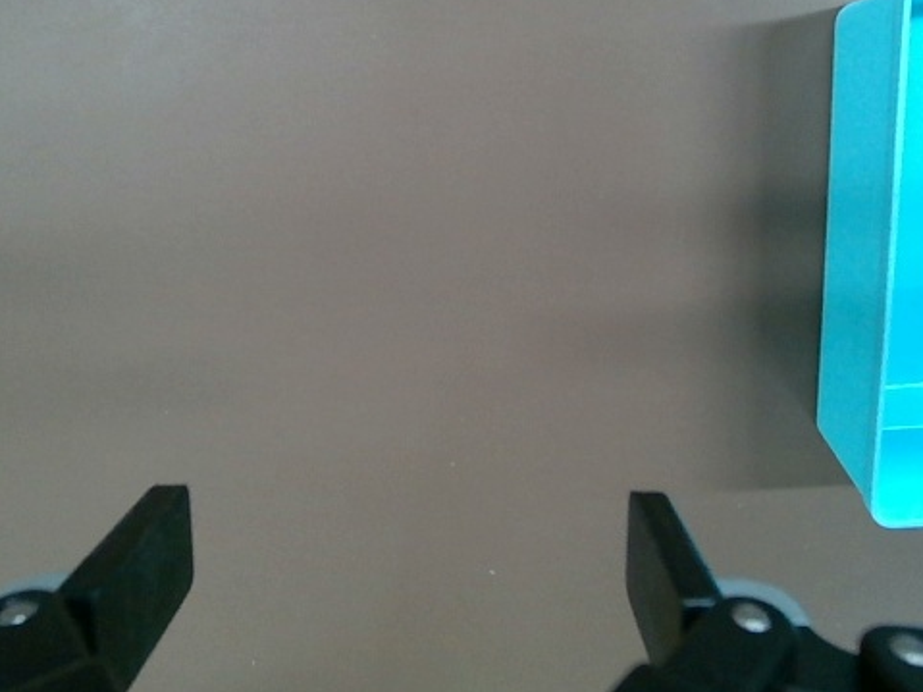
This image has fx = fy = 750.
Determine the axial distance between the fingertips and the blue bin at pixel (860, 255). A rough figure will do. 292 millimeters.
how far sideways is the blue bin at pixel (860, 255) from the tool tip
A rough figure will do. 256 millimeters to the right.
Determine the vertical component, in the gripper camera image, of the blue bin at pixel (860, 255)'s offset from the gripper's pointing line. A rough figure will do. 14 millimeters up.
